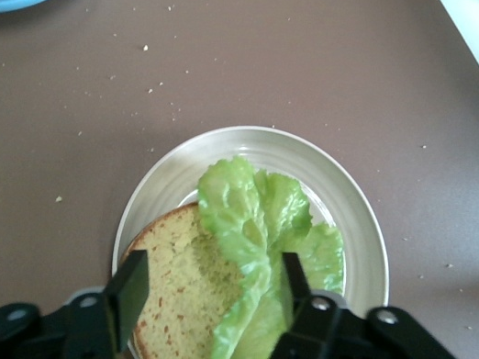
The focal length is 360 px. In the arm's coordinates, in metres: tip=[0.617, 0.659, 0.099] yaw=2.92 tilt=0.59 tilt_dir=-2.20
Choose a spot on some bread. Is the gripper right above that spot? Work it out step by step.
Bread: at (195, 289)
Spot straight below the gripper: (195, 277)
Offset right in the picture ≈ 0.001 m
Offset up in the picture ≈ -0.007 m
Picture right, in the arm's axes = (cos(yaw), sin(yaw)) = (cos(2.92), sin(2.92)) = (-0.976, 0.220)
Picture up, in the arm's axes = (-sin(yaw), cos(yaw)) = (-0.220, -0.976)
Move = offset right × picture right + offset up × picture up = 0.001 × (-0.976, 0.220) + (-0.007) × (-0.220, -0.976) = (0.001, 0.007) m
Target = tip + move = (0.617, 0.659) + (0.001, 0.007) = (0.618, 0.666) m
Distance to move = √(0.001² + 0.007²) = 0.007 m
Lined up (within 0.02 m)? 0.007 < 0.02, so yes
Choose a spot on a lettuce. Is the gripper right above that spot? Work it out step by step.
Lettuce: at (254, 211)
Spot straight below the gripper: (195, 277)
Offset right in the picture ≈ 0.037 m
Offset up in the picture ≈ 0.041 m
Picture right, in the arm's axes = (cos(yaw), sin(yaw)) = (cos(2.92), sin(2.92)) = (-0.976, 0.220)
Picture up, in the arm's axes = (-sin(yaw), cos(yaw)) = (-0.220, -0.976)
Move = offset right × picture right + offset up × picture up = 0.037 × (-0.976, 0.220) + 0.041 × (-0.220, -0.976) = (-0.045, -0.032) m
Target = tip + move = (0.617, 0.659) + (-0.045, -0.032) = (0.572, 0.627) m
Distance to move = √((-0.045)² + (-0.032)²) = 0.055 m
Lined up (within 0.02 m)? 0.055 ≥ 0.02, so no
